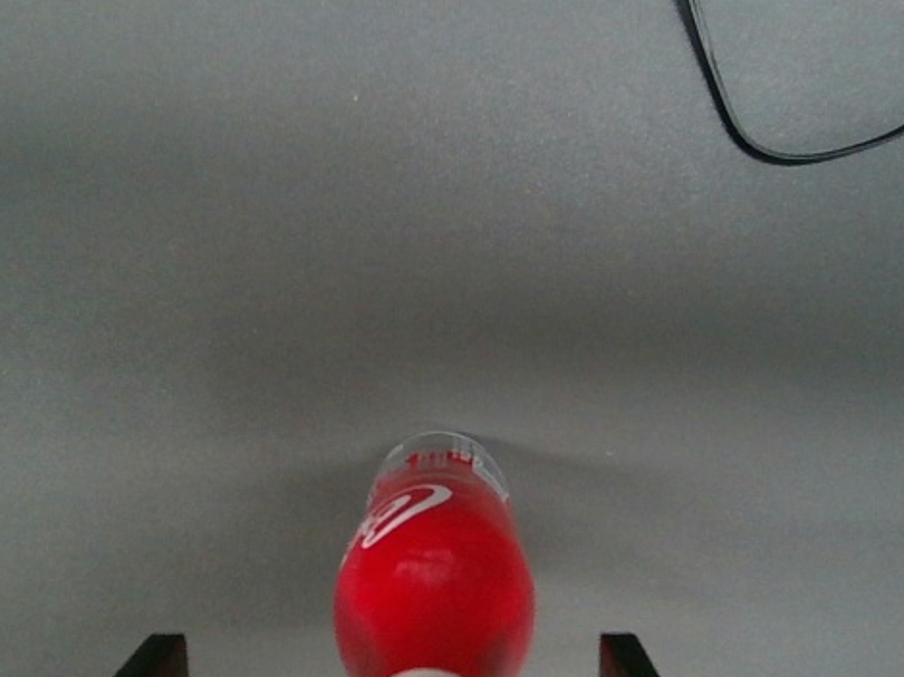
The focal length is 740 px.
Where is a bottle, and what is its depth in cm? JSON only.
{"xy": [432, 612], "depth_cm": 15.5}
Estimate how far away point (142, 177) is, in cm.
27.7
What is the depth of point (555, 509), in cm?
29.3
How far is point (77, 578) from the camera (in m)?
0.30
